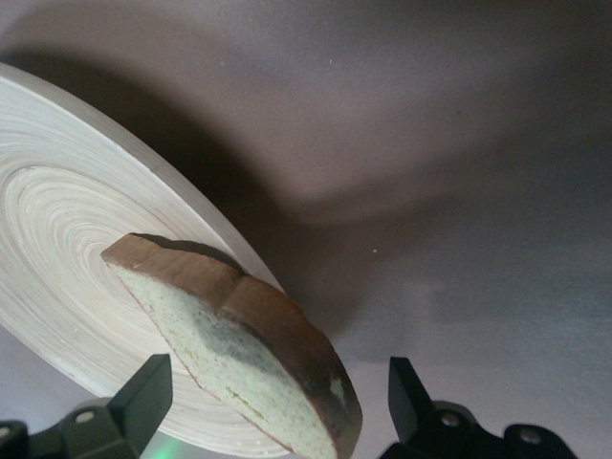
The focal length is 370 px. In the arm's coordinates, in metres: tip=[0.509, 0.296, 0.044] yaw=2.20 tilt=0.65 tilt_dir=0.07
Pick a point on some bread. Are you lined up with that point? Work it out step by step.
Bread: at (245, 341)
Spot straight below the gripper: (284, 365)
Offset right in the picture: about -0.006 m
Offset up in the picture: about 0.034 m
Picture right, in the arm's axes = (cos(yaw), sin(yaw)) = (cos(2.20), sin(2.20)) = (-0.589, 0.808)
Picture up, in the arm's axes = (-sin(yaw), cos(yaw)) = (-0.808, -0.589)
Move = offset right * picture right + offset up * picture up = -0.006 * (-0.589, 0.808) + 0.034 * (-0.808, -0.589) = (-0.024, -0.025) m
Goal = tip + move = (0.509, 0.296) + (-0.024, -0.025) = (0.485, 0.271) m
Length of the move = sqrt((-0.024)^2 + (-0.025)^2) = 0.035 m
Lined up (within 0.02 m)? 0.035 >= 0.02, so no
